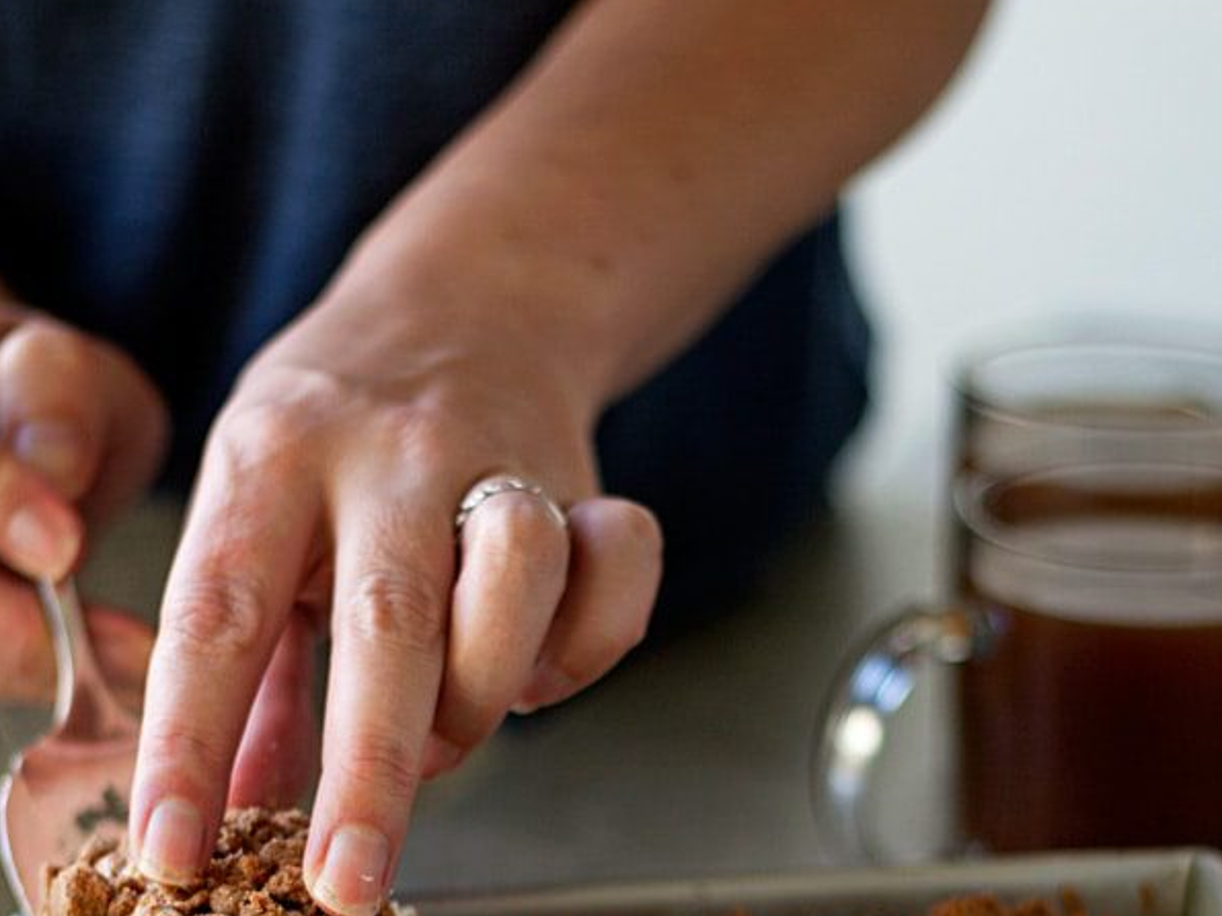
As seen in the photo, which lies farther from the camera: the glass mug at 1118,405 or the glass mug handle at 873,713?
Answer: The glass mug.
